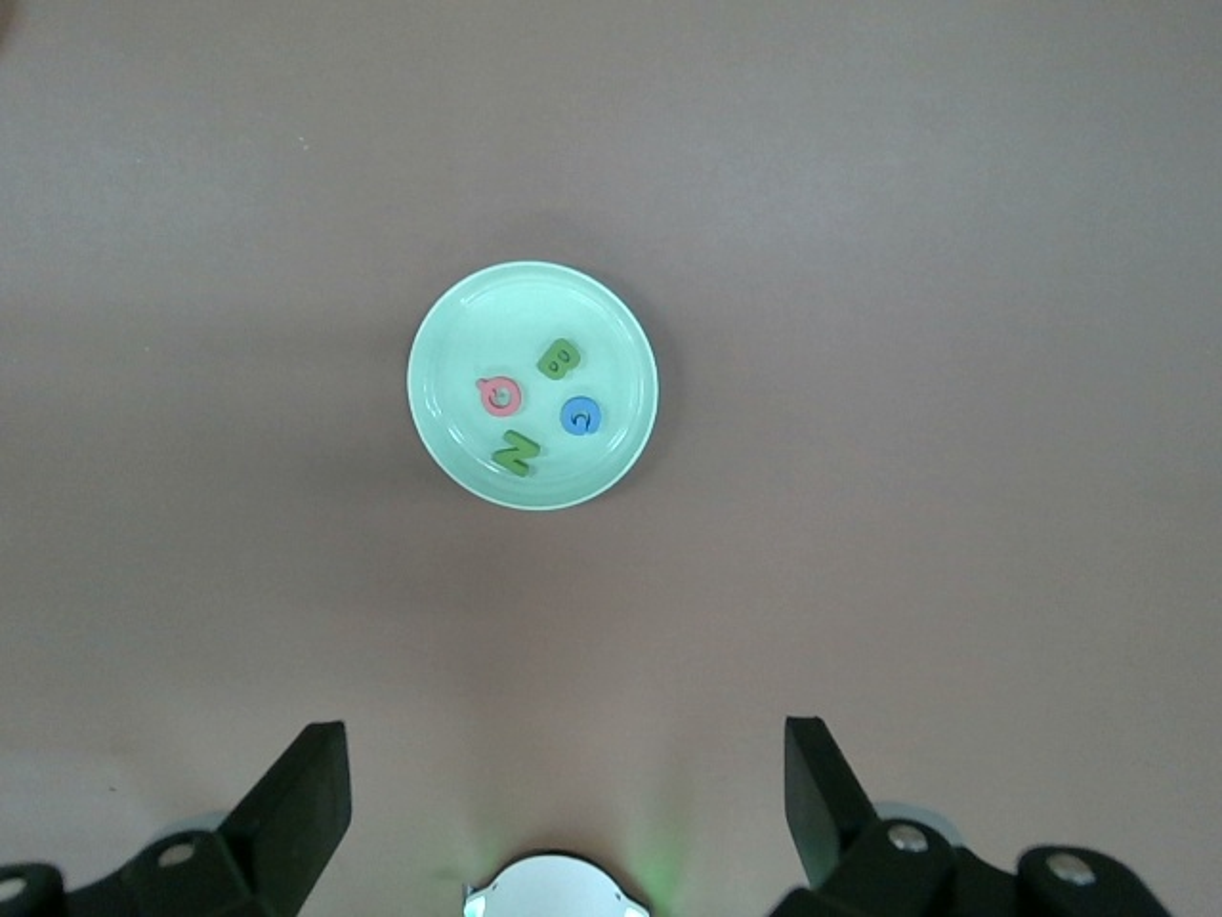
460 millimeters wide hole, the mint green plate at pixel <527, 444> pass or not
yes
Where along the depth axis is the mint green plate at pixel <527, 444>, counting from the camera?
roughly 613 millimeters
